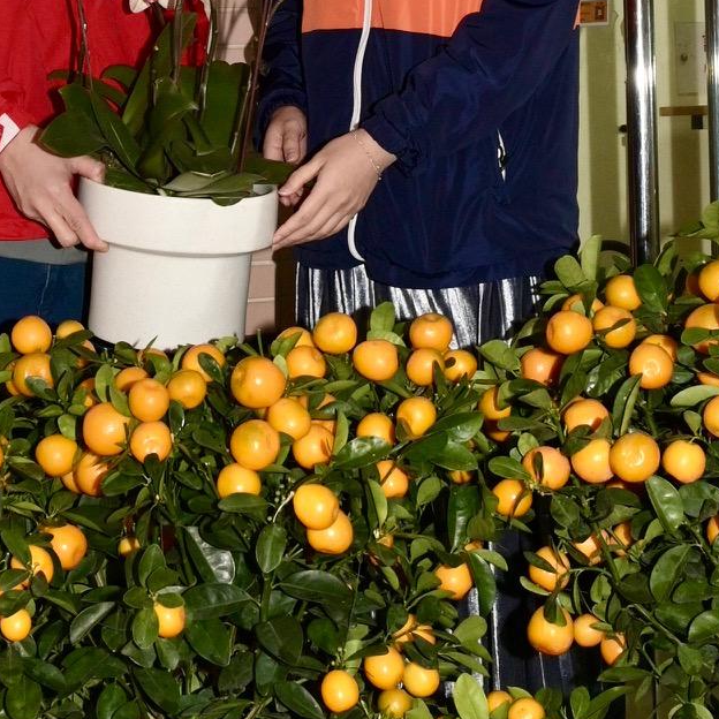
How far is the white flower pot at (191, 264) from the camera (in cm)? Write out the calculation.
Edges: (80, 202), (278, 202)
Actual span: about 18.9 cm
Span in the image = 278 - 80 = 198 px
Focal length: about 2020 px
Depth = focal length * actual span / span in the image = 2020 * 18.9 / 198 = 192.8 cm
